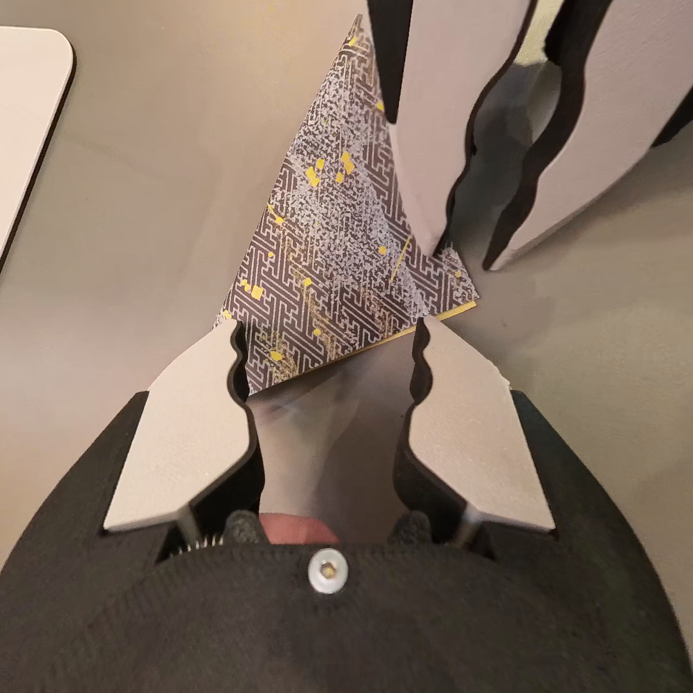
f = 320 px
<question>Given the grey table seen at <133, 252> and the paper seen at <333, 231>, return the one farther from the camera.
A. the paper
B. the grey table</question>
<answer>B. the grey table</answer>
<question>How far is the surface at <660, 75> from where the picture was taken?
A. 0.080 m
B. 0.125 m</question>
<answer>A. 0.080 m</answer>
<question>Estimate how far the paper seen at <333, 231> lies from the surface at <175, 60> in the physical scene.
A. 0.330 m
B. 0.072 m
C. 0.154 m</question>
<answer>C. 0.154 m</answer>
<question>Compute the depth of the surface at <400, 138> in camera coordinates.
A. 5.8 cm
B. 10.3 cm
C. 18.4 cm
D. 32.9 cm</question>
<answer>B. 10.3 cm</answer>
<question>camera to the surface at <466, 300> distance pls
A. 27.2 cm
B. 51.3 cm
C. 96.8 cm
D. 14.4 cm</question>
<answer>D. 14.4 cm</answer>
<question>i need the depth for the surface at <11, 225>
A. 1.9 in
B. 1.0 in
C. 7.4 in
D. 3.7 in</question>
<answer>C. 7.4 in</answer>
